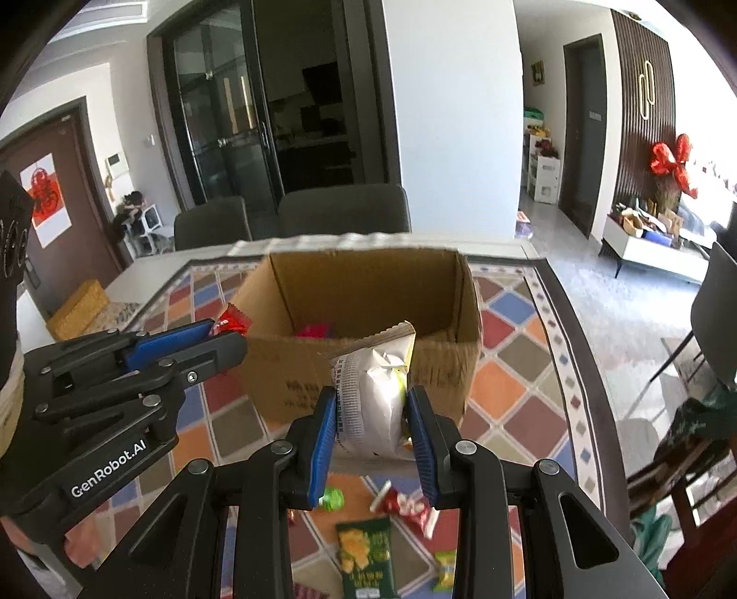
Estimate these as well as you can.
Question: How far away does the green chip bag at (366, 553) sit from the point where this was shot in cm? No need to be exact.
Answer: 19

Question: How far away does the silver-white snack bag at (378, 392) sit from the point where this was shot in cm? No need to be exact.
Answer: 10

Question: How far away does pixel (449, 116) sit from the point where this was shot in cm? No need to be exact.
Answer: 101

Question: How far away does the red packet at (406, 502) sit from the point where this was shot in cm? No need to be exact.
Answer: 22

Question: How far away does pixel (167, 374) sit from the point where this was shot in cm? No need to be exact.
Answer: 8

